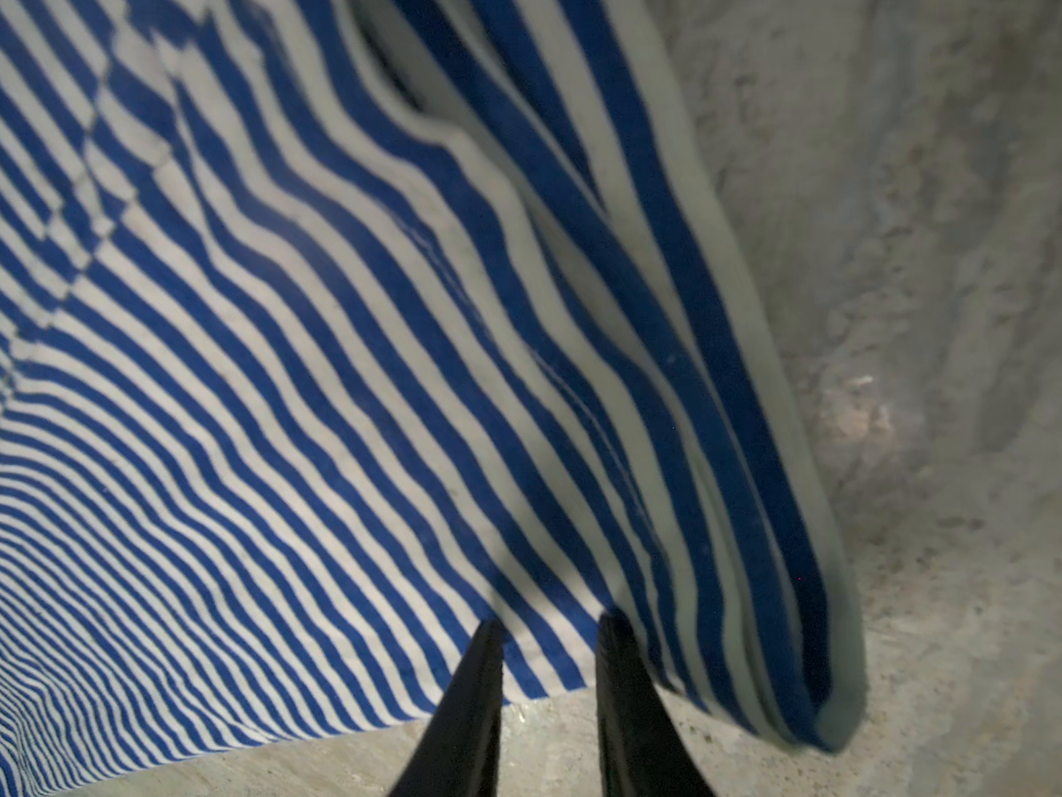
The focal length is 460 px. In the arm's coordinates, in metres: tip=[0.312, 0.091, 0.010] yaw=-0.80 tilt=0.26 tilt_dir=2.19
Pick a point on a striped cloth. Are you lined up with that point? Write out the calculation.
Striped cloth: at (333, 376)
Spot straight below the gripper: (544, 633)
Offset right in the image ≈ -0.039 m
Offset up in the image ≈ 0.052 m
Image right, in the arm's axes = (cos(yaw), sin(yaw)) = (cos(-0.80), sin(-0.80)) = (0.697, -0.717)
Image up, in the arm's axes = (-sin(yaw), cos(yaw)) = (0.717, 0.697)
Move = offset right × image right + offset up × image up = -0.039 × (0.697, -0.717) + 0.052 × (0.717, 0.697) = (0.010, 0.064) m
Target = tip + move = (0.312, 0.091) + (0.010, 0.064) = (0.322, 0.155) m
Length of the move = √(0.010² + 0.064²) = 0.065 m
Lined up (within 0.02 m)? 0.065 ≥ 0.02, so no
